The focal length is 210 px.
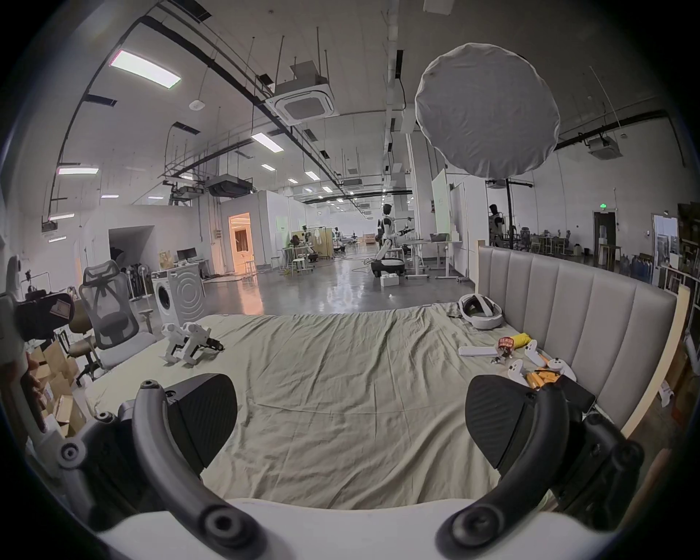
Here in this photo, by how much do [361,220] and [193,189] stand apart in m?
6.386

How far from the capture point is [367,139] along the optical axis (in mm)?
6651

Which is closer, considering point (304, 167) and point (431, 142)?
point (431, 142)

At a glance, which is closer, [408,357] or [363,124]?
[408,357]

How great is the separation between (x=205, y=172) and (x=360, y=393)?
28.091ft

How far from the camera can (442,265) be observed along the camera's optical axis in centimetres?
485.5

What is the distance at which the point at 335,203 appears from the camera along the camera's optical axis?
735.9 cm

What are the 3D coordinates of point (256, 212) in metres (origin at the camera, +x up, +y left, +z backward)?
(2.564, 3.500, -7.026)

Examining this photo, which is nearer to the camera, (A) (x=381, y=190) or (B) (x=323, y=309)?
(B) (x=323, y=309)

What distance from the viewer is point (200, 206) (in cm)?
635.5

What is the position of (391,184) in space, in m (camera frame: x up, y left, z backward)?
(3.531, -1.539, -7.021)

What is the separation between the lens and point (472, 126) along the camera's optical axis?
0.795 metres

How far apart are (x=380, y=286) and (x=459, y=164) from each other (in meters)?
2.956

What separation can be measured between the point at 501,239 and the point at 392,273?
2.813 m

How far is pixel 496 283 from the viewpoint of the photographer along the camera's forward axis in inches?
35.34

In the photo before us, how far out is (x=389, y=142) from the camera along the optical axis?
6241 mm

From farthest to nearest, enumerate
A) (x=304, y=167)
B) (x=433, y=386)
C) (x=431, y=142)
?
1. (x=304, y=167)
2. (x=431, y=142)
3. (x=433, y=386)

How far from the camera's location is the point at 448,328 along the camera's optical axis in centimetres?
88.4

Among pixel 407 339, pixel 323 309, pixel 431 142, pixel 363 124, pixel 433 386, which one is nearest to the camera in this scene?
pixel 433 386

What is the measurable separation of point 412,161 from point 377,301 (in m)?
4.868

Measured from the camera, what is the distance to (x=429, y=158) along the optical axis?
17.499ft

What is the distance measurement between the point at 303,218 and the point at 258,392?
25.768 ft

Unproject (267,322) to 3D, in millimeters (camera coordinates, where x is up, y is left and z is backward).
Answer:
(-255, 502, -1180)
